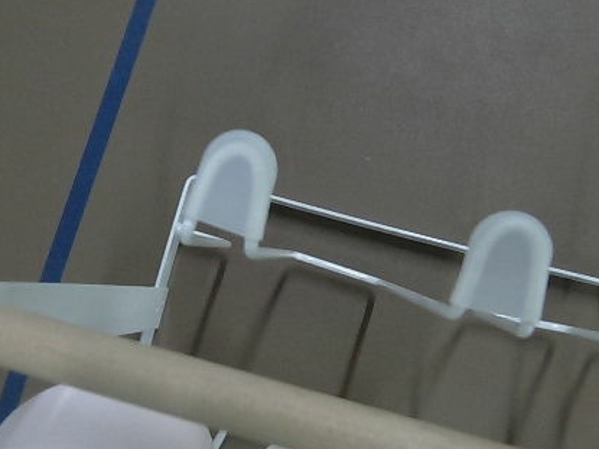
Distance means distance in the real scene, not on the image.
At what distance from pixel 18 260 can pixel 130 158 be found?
74 mm

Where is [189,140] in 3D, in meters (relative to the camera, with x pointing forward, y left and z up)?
(0.328, 0.053, 0.041)

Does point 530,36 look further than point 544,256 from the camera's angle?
Yes

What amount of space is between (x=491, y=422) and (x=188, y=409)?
0.663 ft

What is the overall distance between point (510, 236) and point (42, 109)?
0.258 meters

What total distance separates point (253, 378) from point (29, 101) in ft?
0.808

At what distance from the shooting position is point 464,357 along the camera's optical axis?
307 millimetres

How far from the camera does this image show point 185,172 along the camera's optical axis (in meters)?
0.326

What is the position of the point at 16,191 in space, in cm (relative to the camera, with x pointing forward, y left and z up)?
(33.1, 13.9, 1.6)

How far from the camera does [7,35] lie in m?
0.341

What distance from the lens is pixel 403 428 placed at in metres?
0.139

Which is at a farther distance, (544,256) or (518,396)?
(518,396)

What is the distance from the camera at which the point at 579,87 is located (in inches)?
12.56

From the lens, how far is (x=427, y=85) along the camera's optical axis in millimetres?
324

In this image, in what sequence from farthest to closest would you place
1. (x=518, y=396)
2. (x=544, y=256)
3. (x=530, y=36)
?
(x=530, y=36) → (x=518, y=396) → (x=544, y=256)

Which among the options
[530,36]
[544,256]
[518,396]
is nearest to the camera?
[544,256]

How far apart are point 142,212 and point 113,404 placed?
5.59 inches

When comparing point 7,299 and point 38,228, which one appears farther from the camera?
point 38,228

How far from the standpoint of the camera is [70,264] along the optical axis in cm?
32.5

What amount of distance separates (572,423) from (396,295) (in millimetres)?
99

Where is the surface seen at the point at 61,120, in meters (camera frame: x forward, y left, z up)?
(0.334, 0.117, 0.051)

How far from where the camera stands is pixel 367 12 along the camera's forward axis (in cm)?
33.0

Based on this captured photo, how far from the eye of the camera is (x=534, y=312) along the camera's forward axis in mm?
156
